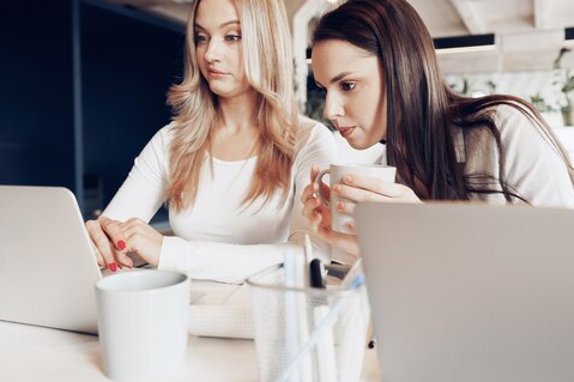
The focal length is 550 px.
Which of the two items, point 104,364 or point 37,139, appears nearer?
point 104,364

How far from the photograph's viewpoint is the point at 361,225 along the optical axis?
0.56 m

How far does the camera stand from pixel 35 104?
432cm

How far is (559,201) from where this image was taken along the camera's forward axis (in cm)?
113

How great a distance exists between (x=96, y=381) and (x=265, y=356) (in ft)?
0.70

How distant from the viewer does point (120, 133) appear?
19.8 feet

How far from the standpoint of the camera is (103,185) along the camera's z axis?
5908 mm

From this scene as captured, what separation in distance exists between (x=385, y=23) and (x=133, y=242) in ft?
2.33

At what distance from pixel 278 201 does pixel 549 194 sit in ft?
2.25

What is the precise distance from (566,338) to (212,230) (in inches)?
44.2

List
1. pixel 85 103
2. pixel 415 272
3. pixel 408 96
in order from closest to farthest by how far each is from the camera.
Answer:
pixel 415 272 → pixel 408 96 → pixel 85 103

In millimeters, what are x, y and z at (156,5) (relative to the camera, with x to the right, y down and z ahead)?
(-1503, -2136, 6211)

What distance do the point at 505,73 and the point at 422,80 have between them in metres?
10.3

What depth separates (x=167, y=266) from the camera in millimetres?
1150

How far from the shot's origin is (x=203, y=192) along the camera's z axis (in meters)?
1.57

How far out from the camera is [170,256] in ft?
3.79

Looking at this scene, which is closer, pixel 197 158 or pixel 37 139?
pixel 197 158

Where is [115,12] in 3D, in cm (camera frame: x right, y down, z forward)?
(-143, -149, 450)

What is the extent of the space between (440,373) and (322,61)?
82 centimetres

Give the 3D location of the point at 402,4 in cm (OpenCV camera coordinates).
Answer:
(26, -42, 122)

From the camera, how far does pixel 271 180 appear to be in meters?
1.52

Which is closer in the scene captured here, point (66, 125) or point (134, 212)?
point (134, 212)

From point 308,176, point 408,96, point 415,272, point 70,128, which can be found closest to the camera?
point 415,272
